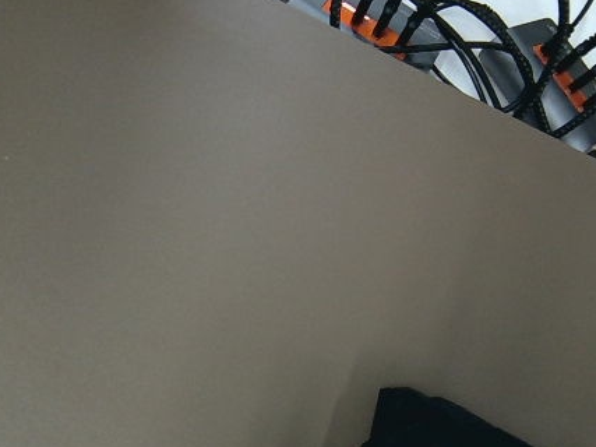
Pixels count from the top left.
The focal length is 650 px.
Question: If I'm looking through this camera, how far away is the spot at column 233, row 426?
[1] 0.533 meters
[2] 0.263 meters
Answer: [2] 0.263 meters

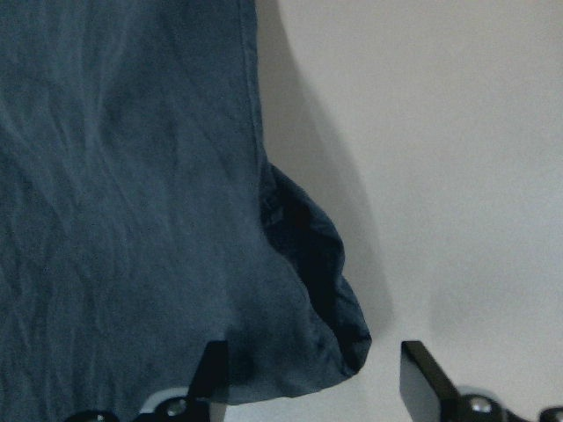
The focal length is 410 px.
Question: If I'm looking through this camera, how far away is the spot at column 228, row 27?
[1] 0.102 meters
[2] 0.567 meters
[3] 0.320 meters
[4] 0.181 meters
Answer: [4] 0.181 meters

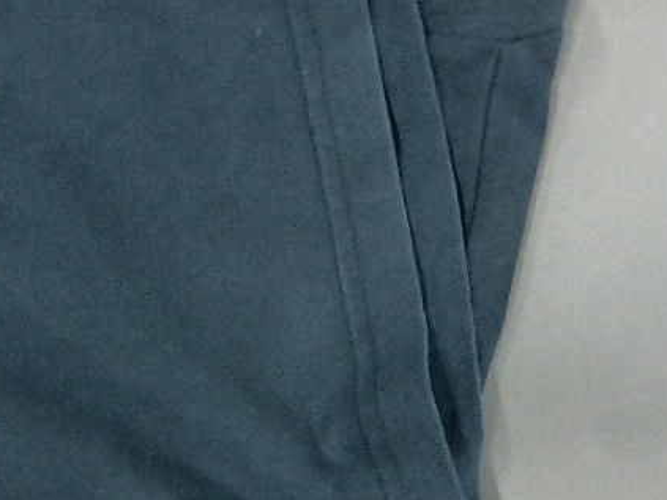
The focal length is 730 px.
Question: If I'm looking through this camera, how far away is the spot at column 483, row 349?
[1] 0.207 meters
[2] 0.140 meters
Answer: [1] 0.207 meters

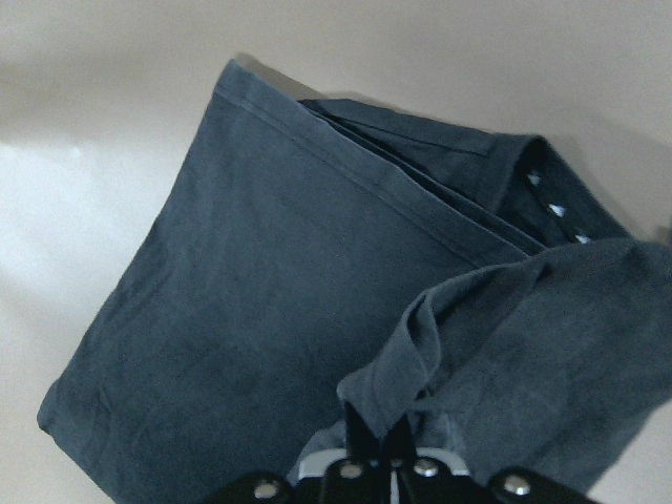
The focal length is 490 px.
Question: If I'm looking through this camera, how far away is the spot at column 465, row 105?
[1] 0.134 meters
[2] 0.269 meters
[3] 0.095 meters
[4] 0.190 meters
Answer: [2] 0.269 meters

